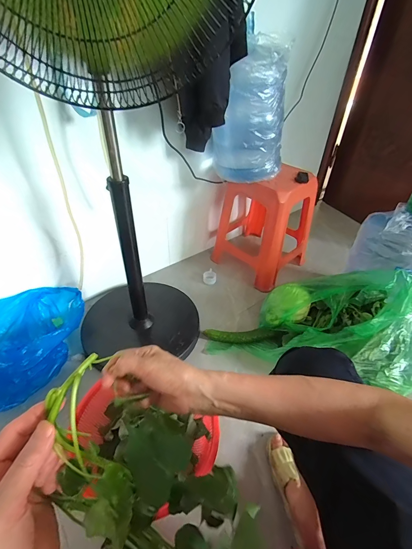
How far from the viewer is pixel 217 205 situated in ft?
4.073

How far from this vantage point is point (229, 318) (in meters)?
1.070

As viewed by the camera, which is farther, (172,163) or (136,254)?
(172,163)

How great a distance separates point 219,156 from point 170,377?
80.9 centimetres

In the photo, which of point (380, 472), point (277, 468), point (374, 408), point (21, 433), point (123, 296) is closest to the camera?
point (21, 433)

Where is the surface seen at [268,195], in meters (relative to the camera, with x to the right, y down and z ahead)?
(0.228, -0.286, 1.012)

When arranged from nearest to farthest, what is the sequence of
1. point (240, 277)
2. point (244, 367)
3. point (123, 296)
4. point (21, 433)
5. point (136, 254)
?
point (21, 433) < point (136, 254) < point (244, 367) < point (123, 296) < point (240, 277)

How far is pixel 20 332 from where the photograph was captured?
86.6 centimetres

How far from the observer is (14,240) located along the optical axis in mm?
877

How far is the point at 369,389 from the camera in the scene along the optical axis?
0.345 m

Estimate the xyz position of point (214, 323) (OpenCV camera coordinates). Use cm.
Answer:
(3.3, 18.3, 104.6)

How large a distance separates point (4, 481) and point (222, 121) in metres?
0.893

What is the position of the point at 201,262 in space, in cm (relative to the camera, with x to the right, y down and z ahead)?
(-2.4, -5.8, 138.7)

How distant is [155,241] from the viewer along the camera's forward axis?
1.183 m

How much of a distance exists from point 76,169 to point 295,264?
0.982 metres

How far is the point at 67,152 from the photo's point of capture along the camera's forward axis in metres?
0.811

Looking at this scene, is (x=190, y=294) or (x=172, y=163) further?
(x=190, y=294)

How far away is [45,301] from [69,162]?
462 mm

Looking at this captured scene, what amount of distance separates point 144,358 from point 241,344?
65.0 cm

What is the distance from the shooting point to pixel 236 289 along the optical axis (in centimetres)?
117.7

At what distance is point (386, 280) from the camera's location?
0.806 meters

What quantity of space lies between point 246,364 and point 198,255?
0.663 m

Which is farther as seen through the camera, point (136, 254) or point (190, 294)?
point (190, 294)
